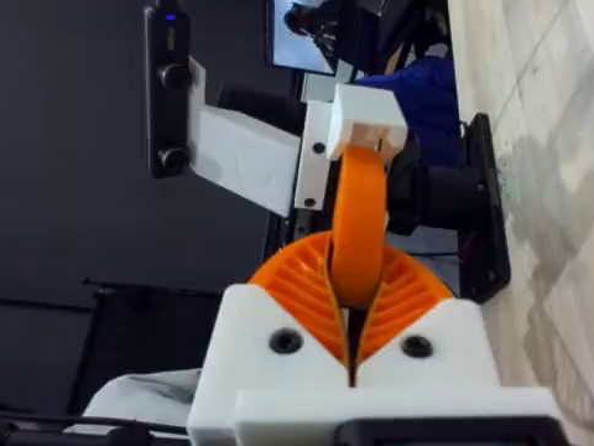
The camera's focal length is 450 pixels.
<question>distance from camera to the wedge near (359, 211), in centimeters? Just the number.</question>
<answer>17.2</answer>
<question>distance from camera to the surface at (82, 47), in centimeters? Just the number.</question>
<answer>217.4</answer>
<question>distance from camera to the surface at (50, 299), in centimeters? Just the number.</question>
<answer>200.0</answer>
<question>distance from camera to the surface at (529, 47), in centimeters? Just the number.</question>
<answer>40.2</answer>
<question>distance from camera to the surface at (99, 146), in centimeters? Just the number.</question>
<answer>208.7</answer>
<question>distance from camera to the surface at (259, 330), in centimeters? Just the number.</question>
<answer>14.2</answer>
